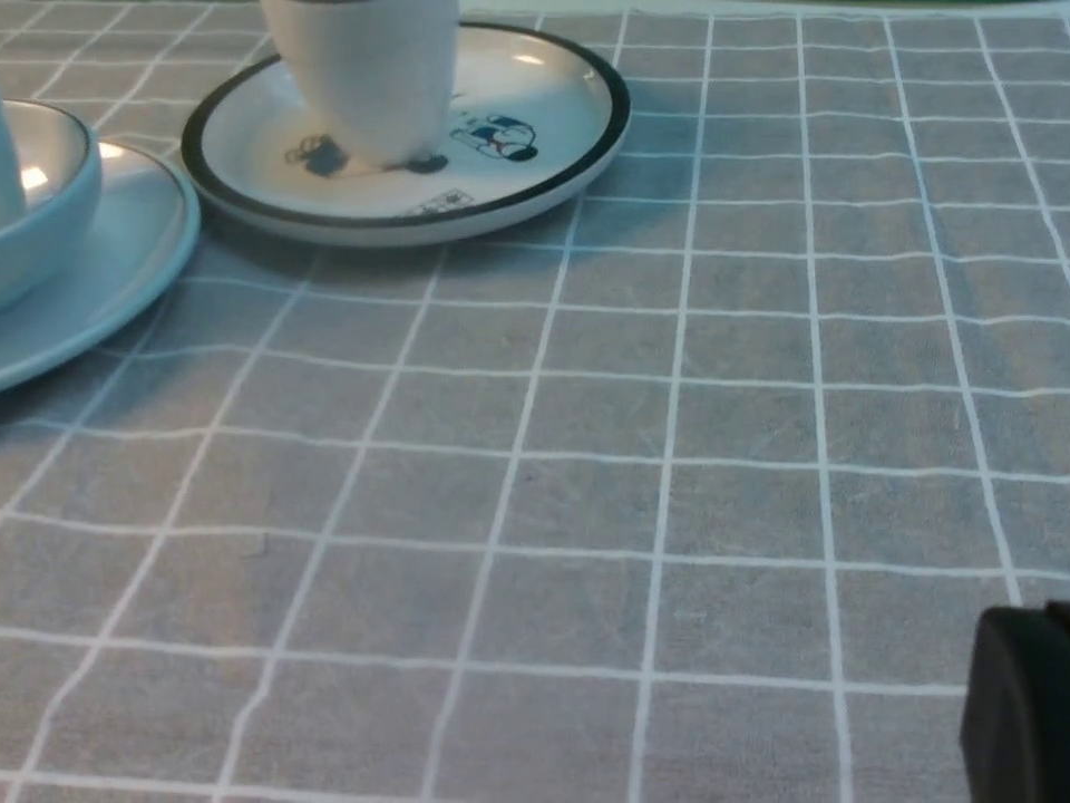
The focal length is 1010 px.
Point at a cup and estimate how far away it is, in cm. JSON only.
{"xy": [369, 48], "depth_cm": 38.6}
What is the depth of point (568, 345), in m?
0.352
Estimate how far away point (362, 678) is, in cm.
25.5
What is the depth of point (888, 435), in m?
0.317
